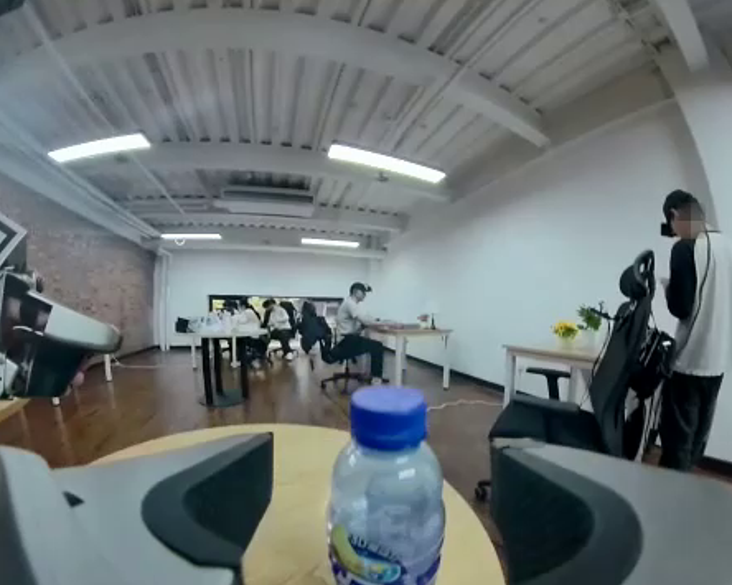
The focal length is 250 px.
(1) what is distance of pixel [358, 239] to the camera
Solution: 5.47 meters
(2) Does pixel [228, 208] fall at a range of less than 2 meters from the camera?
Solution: No
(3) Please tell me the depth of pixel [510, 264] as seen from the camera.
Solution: 2.44 meters
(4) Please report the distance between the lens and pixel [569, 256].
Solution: 1.80 meters
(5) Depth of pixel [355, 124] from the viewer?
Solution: 2.36 meters
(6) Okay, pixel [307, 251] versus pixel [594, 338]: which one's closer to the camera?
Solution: Pixel [594, 338]
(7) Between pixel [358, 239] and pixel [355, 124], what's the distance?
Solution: 3.17 meters
